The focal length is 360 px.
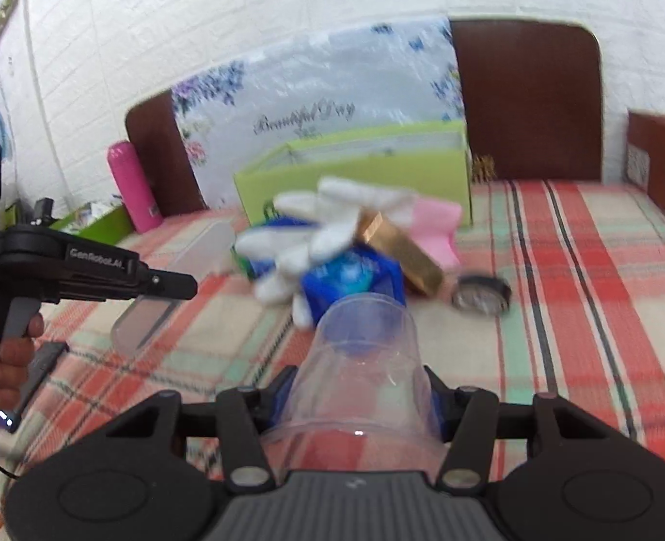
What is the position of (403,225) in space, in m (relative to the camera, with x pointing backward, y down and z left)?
(-0.306, -0.039, -0.060)

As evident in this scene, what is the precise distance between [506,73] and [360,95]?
20.9 cm

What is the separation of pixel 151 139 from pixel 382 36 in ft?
1.585

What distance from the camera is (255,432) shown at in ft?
0.239

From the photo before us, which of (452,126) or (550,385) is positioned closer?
(550,385)

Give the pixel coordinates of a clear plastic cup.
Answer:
(361,374)

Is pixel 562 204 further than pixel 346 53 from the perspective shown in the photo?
No

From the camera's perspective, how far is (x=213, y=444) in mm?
209

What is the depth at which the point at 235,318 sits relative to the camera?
332 mm

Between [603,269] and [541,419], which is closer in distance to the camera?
[541,419]

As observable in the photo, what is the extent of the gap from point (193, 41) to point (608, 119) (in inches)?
27.12

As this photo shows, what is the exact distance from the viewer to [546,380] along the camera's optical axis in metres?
0.194

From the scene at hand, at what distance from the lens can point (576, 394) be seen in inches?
6.97

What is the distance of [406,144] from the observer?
486 mm

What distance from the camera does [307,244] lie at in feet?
0.935

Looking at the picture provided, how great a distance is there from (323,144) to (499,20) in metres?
0.324

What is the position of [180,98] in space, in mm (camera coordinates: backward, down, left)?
(-559, -311, 277)

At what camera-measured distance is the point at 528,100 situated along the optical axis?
40.1 centimetres
